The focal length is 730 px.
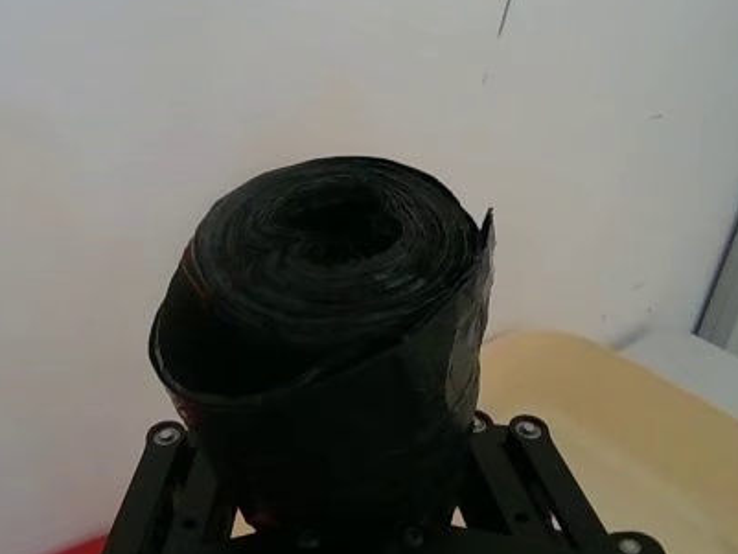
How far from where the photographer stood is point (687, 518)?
0.555 meters

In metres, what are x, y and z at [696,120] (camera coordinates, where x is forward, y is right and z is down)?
(0.664, 0.289, -0.138)

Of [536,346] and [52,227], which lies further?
[536,346]

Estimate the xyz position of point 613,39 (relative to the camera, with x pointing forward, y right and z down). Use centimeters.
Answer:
(51.6, 16.8, -16.3)

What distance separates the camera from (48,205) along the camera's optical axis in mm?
279

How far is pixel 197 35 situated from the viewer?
0.297m

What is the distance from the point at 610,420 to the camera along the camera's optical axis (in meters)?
0.616

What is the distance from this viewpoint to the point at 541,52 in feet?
1.530

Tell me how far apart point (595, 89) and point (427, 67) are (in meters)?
0.181

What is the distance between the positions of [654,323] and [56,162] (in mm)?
715

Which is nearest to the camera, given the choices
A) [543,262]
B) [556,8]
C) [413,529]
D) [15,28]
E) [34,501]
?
[413,529]

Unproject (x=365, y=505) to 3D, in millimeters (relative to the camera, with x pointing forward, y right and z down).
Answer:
(116, -1, 37)

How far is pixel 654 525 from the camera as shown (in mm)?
545

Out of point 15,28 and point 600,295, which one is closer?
point 15,28

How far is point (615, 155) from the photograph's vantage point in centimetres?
59.4

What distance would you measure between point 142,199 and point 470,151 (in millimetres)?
227

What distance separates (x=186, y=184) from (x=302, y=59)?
8.1cm

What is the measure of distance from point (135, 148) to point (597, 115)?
0.369 m

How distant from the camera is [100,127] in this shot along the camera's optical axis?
0.283 meters

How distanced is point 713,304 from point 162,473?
2.953ft

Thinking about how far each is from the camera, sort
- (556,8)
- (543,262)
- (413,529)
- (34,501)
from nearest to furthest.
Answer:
(413,529)
(34,501)
(556,8)
(543,262)

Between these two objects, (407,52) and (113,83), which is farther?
(407,52)

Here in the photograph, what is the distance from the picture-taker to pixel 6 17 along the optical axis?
0.794 ft
